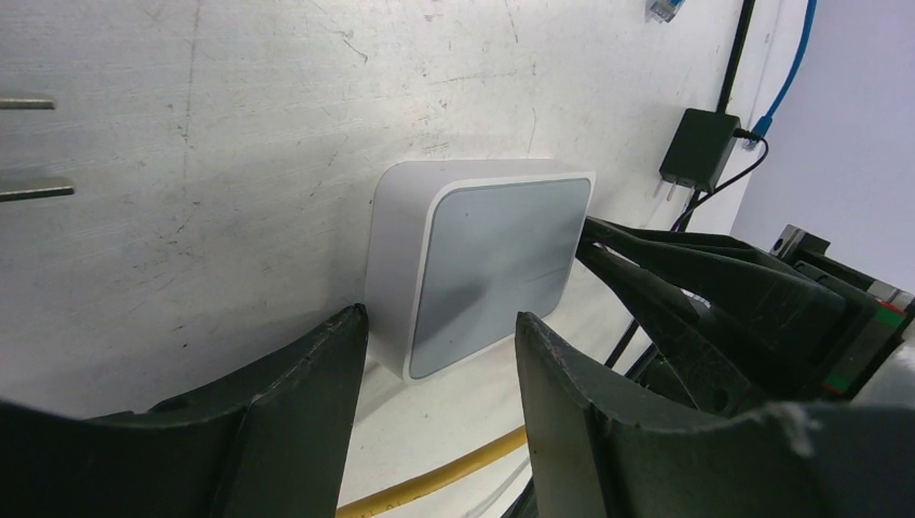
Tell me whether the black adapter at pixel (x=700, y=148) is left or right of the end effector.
From what I can see, right.
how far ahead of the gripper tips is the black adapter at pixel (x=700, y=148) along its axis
181 mm in the pointing direction.
